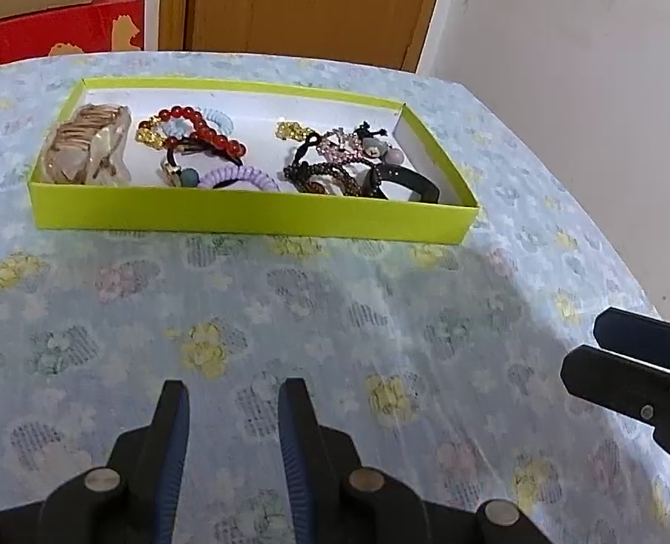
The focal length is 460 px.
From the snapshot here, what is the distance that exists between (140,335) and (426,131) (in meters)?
0.274

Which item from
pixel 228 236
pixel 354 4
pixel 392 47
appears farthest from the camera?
pixel 392 47

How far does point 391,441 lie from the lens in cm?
19.5

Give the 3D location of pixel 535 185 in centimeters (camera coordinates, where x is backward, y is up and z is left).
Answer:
(-42.6, 8.5, -20.8)

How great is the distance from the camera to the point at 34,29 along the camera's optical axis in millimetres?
586

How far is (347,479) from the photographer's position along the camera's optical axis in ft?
0.262

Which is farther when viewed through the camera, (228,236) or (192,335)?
(228,236)

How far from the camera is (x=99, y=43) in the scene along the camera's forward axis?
70.0 centimetres

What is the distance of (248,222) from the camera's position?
0.836 ft

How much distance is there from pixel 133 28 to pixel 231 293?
76.8 cm

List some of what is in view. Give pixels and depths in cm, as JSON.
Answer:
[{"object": "floral-print tablecloth", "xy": [105, 330], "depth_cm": 19.2}]

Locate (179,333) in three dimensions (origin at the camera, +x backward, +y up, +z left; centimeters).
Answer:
(-20.4, -2.9, 7.3)

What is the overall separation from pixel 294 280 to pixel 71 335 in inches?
4.74

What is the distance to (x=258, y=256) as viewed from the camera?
25.3 cm

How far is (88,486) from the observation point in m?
0.066

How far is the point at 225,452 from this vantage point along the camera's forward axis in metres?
0.171

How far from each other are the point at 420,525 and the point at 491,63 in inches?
60.57

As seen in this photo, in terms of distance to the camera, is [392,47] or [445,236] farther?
[392,47]
